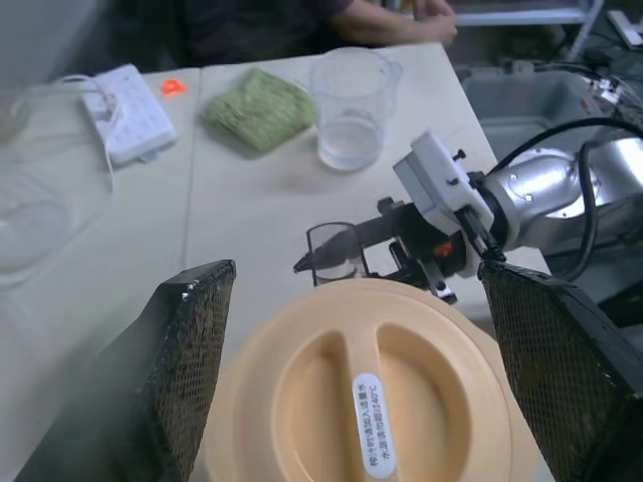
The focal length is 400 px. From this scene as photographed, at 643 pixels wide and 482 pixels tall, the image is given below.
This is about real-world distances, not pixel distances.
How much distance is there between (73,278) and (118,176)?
145 mm

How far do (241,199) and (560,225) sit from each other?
33.1 centimetres

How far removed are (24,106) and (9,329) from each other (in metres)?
0.343

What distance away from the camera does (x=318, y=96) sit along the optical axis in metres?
0.421

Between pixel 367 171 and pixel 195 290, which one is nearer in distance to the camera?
pixel 195 290

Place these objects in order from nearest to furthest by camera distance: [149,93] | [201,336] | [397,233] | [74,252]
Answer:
[201,336]
[397,233]
[74,252]
[149,93]

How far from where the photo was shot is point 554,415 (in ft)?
0.231

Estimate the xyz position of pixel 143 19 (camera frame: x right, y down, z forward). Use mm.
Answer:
(-395, -493, 858)

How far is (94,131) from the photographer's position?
539mm

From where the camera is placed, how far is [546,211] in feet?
0.839

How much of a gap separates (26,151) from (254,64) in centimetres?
34.1

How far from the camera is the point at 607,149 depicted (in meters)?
0.265

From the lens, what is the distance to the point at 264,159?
1.654 ft

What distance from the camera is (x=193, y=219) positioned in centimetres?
45.8

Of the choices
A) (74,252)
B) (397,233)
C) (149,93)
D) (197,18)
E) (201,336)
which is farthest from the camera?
(197,18)

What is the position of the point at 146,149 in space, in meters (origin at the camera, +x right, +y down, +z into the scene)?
(-0.224, -0.120, 0.499)

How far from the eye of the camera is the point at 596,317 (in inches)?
2.64

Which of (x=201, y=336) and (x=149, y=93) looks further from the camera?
(x=149, y=93)

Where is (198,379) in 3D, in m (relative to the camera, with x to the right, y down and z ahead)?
(-0.022, 0.025, 0.071)

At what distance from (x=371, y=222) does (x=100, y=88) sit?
472mm

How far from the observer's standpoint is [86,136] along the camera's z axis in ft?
1.755

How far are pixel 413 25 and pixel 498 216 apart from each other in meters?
0.753

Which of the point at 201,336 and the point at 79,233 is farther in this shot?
the point at 79,233
